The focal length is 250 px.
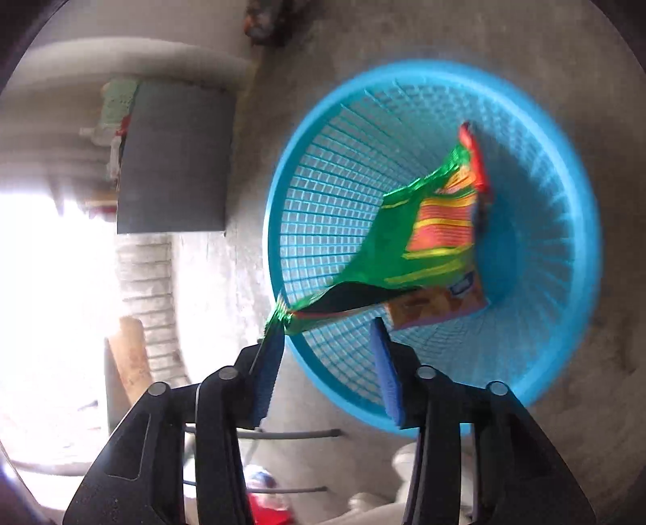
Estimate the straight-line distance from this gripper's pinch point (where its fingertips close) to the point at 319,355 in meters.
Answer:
0.090

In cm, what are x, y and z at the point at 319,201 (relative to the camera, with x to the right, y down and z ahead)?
(-1.1, -6.8, 25.2)

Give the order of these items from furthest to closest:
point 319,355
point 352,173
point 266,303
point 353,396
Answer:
1. point 266,303
2. point 352,173
3. point 319,355
4. point 353,396

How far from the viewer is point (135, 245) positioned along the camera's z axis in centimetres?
157.7

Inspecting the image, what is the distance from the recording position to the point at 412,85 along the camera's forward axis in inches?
5.01

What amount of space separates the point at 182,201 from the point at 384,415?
0.829 m

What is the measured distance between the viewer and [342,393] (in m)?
0.177

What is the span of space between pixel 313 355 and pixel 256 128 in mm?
711

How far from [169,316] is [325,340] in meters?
2.248

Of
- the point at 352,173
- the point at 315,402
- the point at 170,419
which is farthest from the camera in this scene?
the point at 315,402

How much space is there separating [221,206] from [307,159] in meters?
0.704

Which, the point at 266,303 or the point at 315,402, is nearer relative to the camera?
the point at 315,402

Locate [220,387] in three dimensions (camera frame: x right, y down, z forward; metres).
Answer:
(-0.033, 0.037, 0.064)

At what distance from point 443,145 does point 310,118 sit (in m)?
0.125

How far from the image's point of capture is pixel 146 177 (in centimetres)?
59.4

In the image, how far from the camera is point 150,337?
5.784 ft

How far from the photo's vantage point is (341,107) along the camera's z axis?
173mm

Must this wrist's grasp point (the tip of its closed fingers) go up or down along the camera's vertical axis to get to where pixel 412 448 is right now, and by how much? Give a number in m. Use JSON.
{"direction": "down", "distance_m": 0.274}

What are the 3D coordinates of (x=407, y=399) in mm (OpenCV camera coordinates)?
(24, 42, 67)

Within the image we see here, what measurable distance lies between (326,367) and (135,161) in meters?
0.824

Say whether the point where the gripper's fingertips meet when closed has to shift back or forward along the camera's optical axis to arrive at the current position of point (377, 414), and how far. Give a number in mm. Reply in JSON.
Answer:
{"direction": "forward", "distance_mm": 21}

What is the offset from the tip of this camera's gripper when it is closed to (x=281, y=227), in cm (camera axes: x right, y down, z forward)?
(-4.8, -7.5, 10.9)

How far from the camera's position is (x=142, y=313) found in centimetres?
169.6

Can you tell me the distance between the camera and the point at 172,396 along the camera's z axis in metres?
0.061

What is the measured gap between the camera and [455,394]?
6.3 centimetres

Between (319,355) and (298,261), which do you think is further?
(298,261)

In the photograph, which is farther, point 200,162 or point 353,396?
point 200,162
